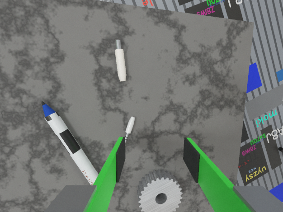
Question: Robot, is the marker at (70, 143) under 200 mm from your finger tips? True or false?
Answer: true

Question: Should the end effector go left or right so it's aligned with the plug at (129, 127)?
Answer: left

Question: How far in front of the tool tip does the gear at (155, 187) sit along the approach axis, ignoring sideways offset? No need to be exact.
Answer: 2 cm

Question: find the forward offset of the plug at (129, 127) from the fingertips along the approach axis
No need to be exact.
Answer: 3 cm

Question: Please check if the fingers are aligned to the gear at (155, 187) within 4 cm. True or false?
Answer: false

